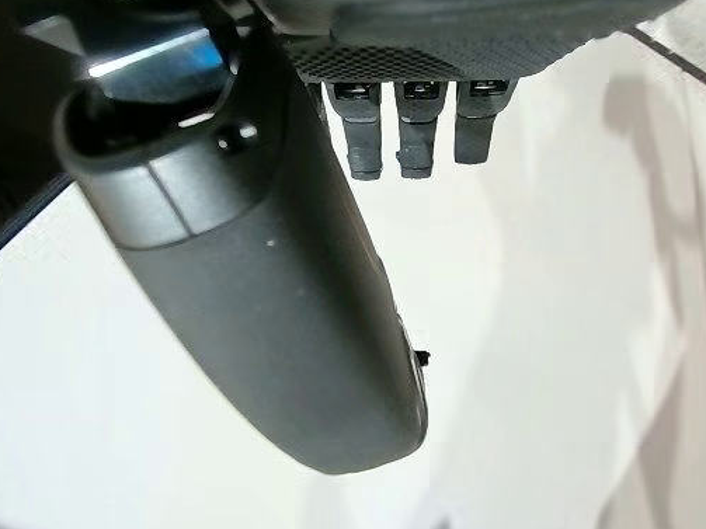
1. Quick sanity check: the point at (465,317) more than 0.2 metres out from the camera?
Yes.
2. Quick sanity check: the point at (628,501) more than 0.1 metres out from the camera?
Yes.
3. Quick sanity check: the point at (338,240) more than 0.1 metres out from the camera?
No.
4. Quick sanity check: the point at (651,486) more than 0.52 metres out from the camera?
No.
